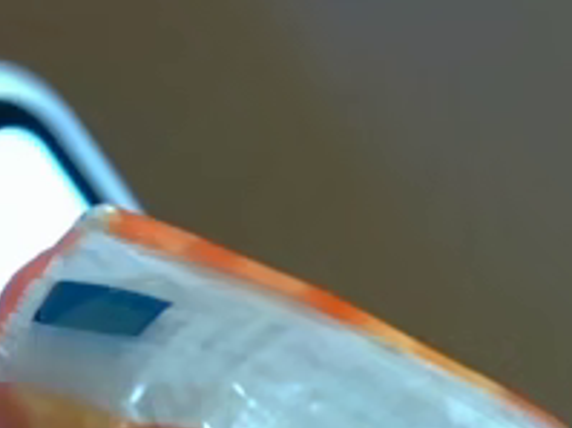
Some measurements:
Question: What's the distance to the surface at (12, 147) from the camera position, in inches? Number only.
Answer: 7.5

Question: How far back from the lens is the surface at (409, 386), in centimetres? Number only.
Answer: 7.8

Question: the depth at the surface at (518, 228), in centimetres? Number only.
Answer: 25.9

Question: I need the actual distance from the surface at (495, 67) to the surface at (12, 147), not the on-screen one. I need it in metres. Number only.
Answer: 0.118

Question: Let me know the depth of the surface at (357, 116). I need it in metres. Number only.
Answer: 0.248

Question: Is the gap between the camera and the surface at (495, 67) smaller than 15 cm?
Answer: no

